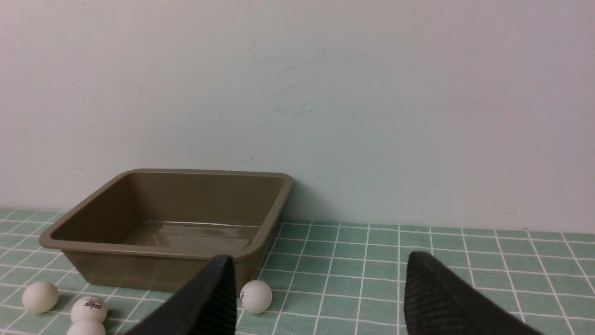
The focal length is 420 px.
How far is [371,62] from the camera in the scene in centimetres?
56.7

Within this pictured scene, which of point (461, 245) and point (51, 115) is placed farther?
point (51, 115)

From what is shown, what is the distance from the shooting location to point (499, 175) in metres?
0.612

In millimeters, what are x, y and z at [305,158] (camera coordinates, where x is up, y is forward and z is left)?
(25, 661, 3)

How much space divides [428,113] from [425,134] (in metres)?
0.033

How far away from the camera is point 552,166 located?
0.590 m

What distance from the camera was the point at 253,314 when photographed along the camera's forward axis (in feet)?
1.737

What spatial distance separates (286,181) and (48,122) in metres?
0.428

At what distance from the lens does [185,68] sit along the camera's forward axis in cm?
62.5

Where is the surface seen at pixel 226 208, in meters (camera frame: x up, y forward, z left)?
(-0.056, 0.711, 0.135)

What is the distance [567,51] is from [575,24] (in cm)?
3.2

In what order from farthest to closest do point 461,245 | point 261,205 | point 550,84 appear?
point 261,205, point 461,245, point 550,84

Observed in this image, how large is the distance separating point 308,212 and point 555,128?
380 mm

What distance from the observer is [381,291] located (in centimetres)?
54.7

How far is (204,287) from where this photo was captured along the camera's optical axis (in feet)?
0.311

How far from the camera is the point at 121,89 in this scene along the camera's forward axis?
0.664 m

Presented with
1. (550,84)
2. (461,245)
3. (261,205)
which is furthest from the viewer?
(261,205)

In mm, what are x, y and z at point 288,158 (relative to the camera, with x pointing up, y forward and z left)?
(26, 666, 29)

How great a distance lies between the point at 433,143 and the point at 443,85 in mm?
85

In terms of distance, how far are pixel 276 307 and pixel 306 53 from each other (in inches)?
13.39

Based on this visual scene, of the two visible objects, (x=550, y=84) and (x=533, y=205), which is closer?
(x=550, y=84)

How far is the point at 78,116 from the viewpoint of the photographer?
2.315ft

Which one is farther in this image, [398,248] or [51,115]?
[51,115]
